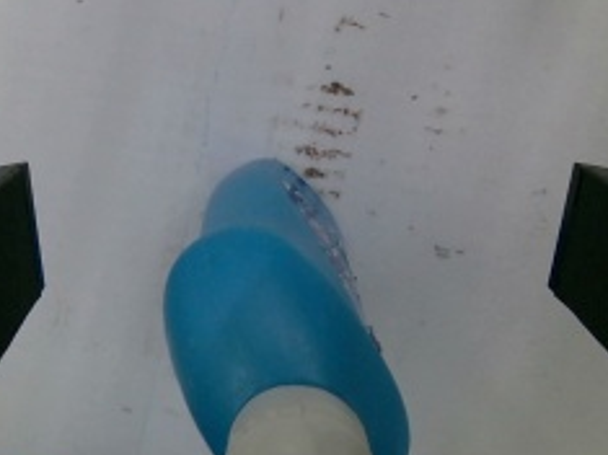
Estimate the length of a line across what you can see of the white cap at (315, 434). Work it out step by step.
Real size: about 2.8 cm
Edge pixels: (231, 434), (363, 434)
Apparent size = 363 - 231 = 132 px
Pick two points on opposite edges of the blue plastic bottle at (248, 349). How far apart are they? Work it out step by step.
Real size: about 5.1 cm
Edge pixels: (177, 376), (358, 308)
Apparent size = sqrt((358 - 177)^2 + (376 - 308)^2) = 193 px
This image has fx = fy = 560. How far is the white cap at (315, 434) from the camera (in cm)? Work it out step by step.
Distance from the camera = focal length * real size / apparent size = 560 * 2.8 / 132 = 11.9 cm
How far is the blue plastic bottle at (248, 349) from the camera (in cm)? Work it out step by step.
Distance from the camera = focal length * real size / apparent size = 560 * 5.1 / 193 = 14.8 cm
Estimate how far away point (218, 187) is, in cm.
27.2
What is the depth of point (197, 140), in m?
0.298
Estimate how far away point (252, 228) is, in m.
0.156
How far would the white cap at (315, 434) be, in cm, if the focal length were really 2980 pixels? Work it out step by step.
Distance from the camera = focal length * real size / apparent size = 2980 * 2.8 / 132 = 63.2 cm
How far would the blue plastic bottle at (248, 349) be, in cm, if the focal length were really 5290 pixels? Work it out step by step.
Distance from the camera = focal length * real size / apparent size = 5290 * 5.1 / 193 = 139.8 cm
